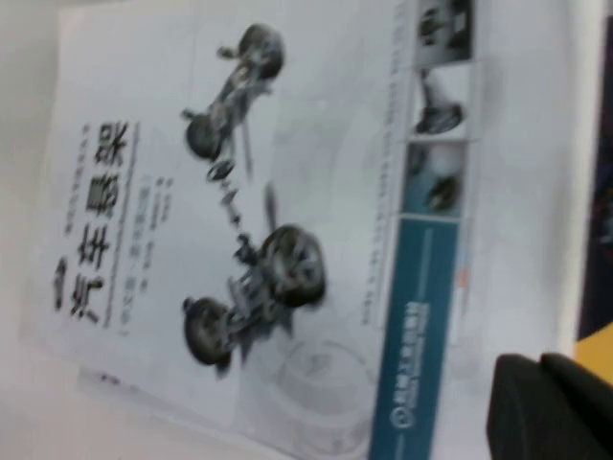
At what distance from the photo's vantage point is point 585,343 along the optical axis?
17.6cm

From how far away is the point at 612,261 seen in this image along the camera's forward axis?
0.573 feet

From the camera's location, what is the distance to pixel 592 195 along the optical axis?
17.9 centimetres

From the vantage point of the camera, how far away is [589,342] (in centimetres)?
17.5

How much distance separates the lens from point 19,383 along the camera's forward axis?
0.319 metres

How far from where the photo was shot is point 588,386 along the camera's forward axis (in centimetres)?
9.9

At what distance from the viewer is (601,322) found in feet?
0.572

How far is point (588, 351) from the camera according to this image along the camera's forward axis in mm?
175

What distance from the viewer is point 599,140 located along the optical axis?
0.180m
